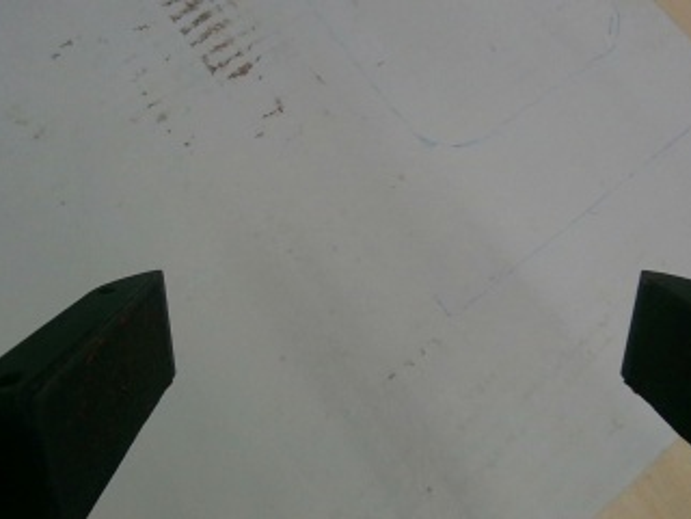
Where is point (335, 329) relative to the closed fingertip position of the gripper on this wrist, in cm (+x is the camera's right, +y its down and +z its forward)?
(-1.5, 3.1, 13.6)

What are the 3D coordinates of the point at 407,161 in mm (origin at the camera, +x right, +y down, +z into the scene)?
(36, -58, 276)

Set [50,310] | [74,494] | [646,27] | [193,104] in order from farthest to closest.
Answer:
[646,27]
[193,104]
[50,310]
[74,494]

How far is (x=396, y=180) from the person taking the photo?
0.27 metres

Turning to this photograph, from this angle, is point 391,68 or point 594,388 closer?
point 594,388

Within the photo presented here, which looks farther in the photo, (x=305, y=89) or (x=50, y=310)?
(x=305, y=89)

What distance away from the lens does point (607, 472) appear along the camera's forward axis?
9.43 inches

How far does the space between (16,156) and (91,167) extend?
0.04 m

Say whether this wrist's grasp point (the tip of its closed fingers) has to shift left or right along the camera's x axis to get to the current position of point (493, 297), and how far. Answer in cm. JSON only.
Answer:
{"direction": "right", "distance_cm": 7.2}

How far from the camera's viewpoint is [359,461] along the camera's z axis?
0.765 ft

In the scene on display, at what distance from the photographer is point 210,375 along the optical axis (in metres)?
0.24

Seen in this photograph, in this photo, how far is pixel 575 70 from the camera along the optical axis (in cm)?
30.1

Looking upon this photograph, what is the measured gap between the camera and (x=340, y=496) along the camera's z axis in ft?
0.75

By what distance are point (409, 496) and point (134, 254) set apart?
18.8 centimetres

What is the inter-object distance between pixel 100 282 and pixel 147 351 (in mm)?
188

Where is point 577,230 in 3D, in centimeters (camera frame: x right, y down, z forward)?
(13.6, -1.7, 27.2)

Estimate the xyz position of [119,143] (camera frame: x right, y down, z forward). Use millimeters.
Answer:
(-128, -66, 267)

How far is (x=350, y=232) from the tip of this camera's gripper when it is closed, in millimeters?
152

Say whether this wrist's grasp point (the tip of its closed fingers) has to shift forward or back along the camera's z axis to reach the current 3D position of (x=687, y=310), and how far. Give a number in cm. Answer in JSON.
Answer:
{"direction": "back", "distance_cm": 3.4}

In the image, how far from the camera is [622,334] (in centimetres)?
25.8

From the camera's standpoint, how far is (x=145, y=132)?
26.9 centimetres

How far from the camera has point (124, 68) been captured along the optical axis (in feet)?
0.91

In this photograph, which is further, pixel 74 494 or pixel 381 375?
pixel 381 375

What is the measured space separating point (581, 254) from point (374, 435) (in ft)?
0.51

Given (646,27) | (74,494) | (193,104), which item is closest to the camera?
(74,494)

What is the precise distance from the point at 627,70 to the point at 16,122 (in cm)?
37.6

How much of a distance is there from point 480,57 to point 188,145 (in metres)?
0.19
